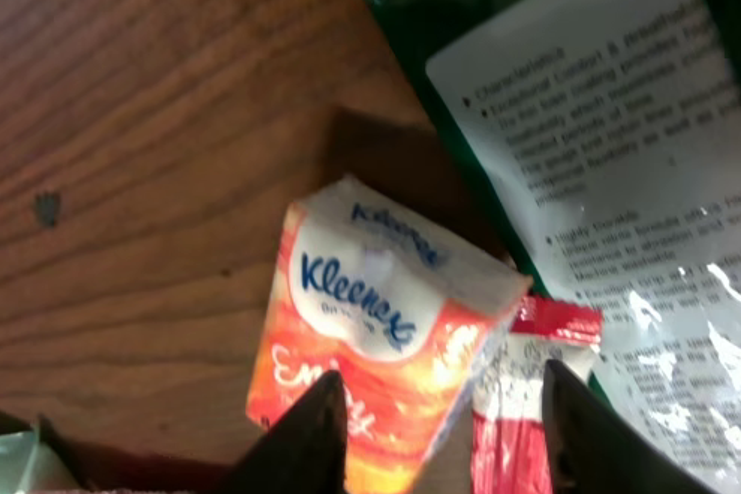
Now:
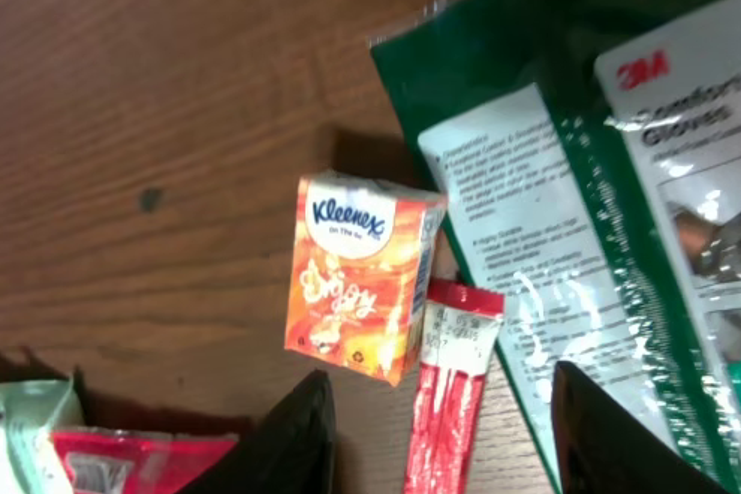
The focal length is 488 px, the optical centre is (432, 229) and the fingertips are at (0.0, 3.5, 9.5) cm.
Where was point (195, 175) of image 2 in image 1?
[94, 169]
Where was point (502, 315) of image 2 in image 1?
[601, 341]
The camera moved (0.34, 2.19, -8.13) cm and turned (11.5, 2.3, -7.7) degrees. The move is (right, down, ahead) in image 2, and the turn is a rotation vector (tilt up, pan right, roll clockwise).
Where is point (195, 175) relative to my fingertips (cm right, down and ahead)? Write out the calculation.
Match in image 1: (94, 169)
Lens distortion: small
Corrected for the turn = (94, 169) rotated by (-11.5, -2.3, 7.7) degrees = (74, 220)
Shift in x = 74 − 195 = -121 px
Pixels from centre = 74 − 432 = -358 px
Depth = (focal length × move right − pixels from centre × move ahead) / shift = (488 × 0.34 − (-358) × (-8.13)) / (-121) = (165.92 − 2910.54) / (-121) = -2744.62 / (-121) = 22.7 cm
Right of the camera = (x − centre x) × depth / focal length = (195 − 432) × 22.7 / 488 = -11.0 cm
Down from the camera = (y − centre y) × depth / focal length = (175 − 229) × 22.7 / 488 = -2.5 cm
Offset = (right, down, depth) − fingertips = (-11.0, -2.5, 22.7) − (0.0, 3.5, 9.5) = (-11.0, -6.0, 13.2) cm
Between the fingers? no
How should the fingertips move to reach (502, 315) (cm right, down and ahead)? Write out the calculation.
Match in image 1: (601, 341)
Lens distortion: small
Corrected for the turn = (601, 341) rotated by (-11.5, -2.3, 7.7) degrees = (567, 471)
Shift in y = 471 − 315 = 156 px
Pixels from centre = 471 − 229 = 242 px
Depth = (focal length × move down − pixels from centre × move ahead) / shift = (488 × 2.19 − 242 × (-8.13)) / 156 = (1068.72 − (-1967.46)) / 156 = 3036.18 / 156 = 19.5 cm
Right of the camera = (x − centre x) × depth / focal length = (502 − 432) × 19.5 / 488 = 2.8 cm
Down from the camera = (y − centre y) × depth / focal length = (315 − 229) × 19.5 / 488 = 3.4 cm
Offset = (right, down, depth) − fingertips = (2.8, 3.4, 19.5) − (0.0, 3.5, 9.5) = (2.8, -0.1, 10.0) cm
Between the fingers? no
